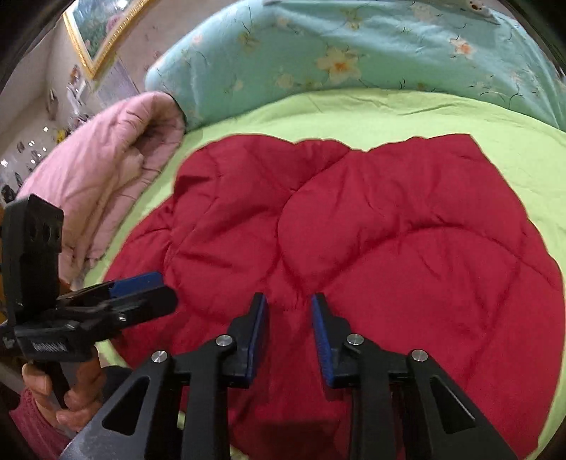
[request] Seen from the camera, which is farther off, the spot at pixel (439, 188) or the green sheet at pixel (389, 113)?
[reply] green sheet at pixel (389, 113)
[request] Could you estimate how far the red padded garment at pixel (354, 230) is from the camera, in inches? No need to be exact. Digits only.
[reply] 5
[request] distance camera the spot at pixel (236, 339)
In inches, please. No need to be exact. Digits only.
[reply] 3
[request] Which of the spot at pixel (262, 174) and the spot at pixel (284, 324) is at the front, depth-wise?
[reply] spot at pixel (284, 324)
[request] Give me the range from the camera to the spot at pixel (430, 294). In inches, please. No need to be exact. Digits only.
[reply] 4
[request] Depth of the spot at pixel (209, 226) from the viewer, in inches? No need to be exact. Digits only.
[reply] 6
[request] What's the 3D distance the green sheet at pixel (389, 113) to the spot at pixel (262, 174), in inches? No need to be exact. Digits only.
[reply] 15
